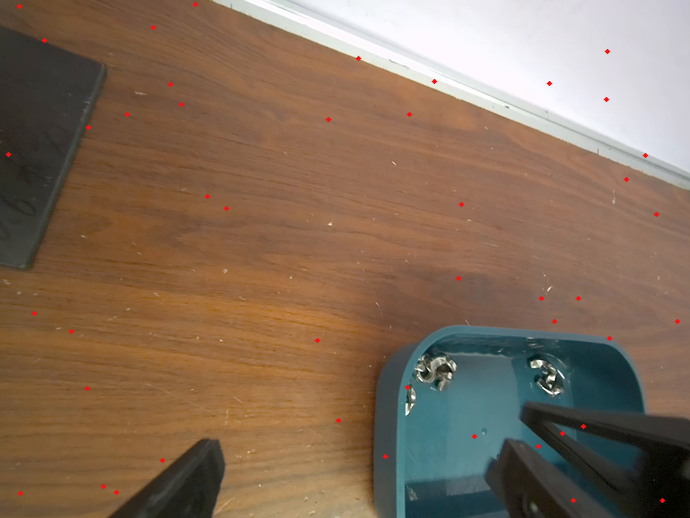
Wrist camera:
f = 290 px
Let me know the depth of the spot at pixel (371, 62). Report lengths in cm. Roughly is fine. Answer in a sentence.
I'd estimate 32 cm.

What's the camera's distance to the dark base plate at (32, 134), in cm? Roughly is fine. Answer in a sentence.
That's 20 cm.

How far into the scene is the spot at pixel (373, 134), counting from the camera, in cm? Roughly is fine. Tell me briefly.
30 cm.

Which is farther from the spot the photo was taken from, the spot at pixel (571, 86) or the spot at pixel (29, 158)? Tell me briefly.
Looks like the spot at pixel (571, 86).

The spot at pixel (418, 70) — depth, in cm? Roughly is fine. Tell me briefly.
Somewhere near 35 cm.

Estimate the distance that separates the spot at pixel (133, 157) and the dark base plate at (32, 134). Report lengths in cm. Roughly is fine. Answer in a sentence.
I get 5 cm.

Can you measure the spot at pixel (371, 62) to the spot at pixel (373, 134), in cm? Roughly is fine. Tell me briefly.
8 cm or so.

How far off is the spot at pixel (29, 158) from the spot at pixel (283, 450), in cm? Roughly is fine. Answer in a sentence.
I get 24 cm.

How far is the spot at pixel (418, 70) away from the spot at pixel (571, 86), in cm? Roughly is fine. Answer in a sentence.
My estimate is 21 cm.

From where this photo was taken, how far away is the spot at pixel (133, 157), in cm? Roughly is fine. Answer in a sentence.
The camera is 22 cm from the spot at pixel (133, 157).

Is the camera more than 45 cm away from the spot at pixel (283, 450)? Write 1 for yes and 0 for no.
0

